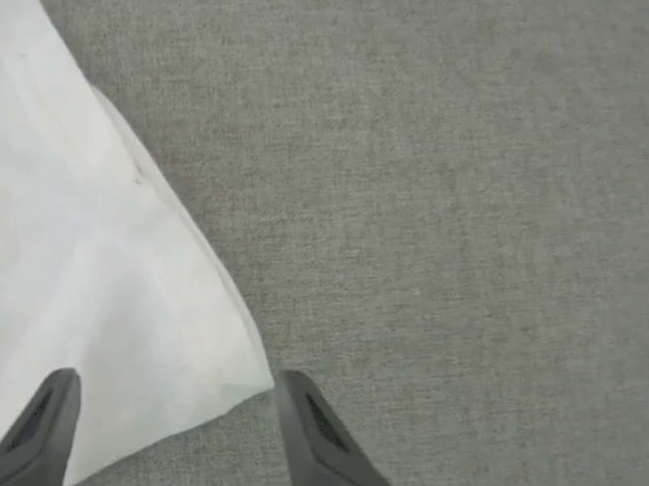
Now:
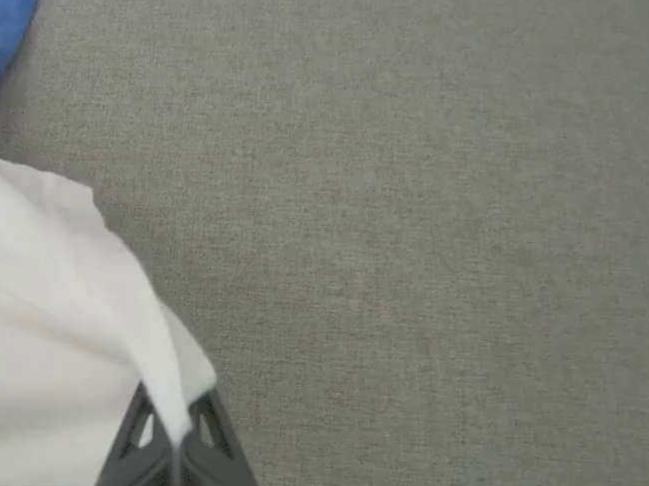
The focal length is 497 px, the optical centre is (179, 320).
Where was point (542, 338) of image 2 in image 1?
[573, 158]
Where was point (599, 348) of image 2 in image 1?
[632, 164]
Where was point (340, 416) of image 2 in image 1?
[361, 278]
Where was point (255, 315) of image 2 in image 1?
[242, 164]
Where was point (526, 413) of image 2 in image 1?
[564, 247]
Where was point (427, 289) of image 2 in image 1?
[444, 110]
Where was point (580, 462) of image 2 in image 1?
[622, 294]
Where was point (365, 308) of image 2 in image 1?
[375, 141]
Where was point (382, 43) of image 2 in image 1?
out of view
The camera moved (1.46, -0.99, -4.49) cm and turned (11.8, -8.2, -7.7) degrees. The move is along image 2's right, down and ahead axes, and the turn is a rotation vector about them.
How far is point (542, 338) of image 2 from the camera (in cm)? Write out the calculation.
Same point in image 1: (573, 158)
Lens distortion: too large to triangulate
Depth ≈ 18.9 cm
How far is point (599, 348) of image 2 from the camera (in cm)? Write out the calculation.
Same point in image 1: (632, 164)
Lens distortion: too large to triangulate
Depth ≈ 18.6 cm
